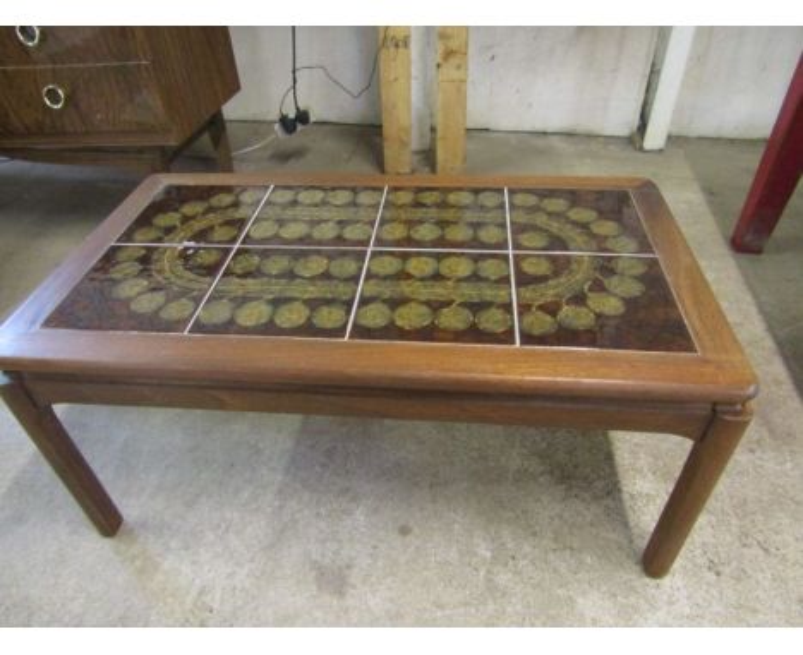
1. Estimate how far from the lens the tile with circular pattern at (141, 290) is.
1143 mm
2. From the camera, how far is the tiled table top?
1172 mm
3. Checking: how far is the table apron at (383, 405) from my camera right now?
1007 mm
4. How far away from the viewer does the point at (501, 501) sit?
1280 mm
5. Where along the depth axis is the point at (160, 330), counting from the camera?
1056 mm
